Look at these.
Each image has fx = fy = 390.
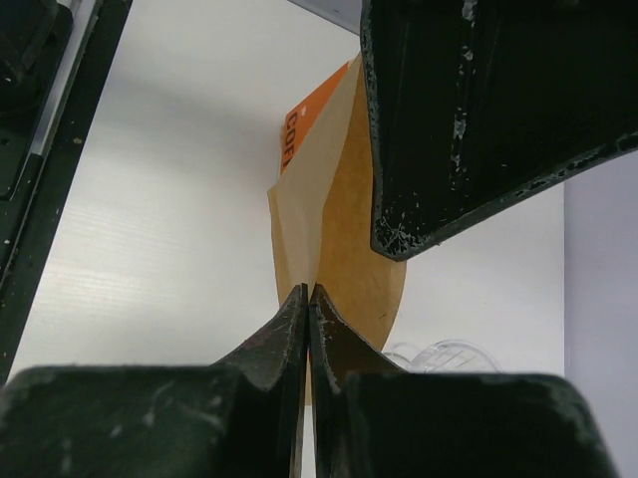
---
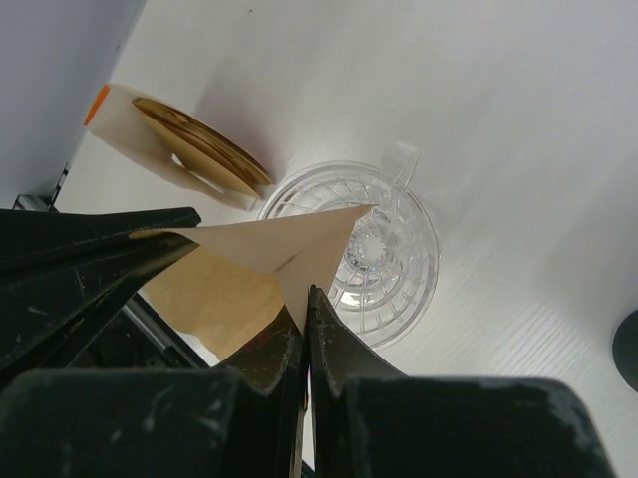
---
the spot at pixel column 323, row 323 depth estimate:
10.4 centimeters
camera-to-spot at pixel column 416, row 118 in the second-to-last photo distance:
10.1 centimeters
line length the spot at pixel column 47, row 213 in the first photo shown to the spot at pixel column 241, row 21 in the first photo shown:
30.6 centimeters
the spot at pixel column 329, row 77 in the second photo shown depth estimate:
42.2 centimeters
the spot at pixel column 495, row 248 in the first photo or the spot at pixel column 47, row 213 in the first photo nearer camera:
the spot at pixel column 47, row 213 in the first photo
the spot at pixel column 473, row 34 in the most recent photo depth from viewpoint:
36.8 centimeters
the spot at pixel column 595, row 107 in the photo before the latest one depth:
7.6 centimeters
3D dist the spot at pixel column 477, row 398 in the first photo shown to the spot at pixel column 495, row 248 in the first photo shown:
60.4 centimeters
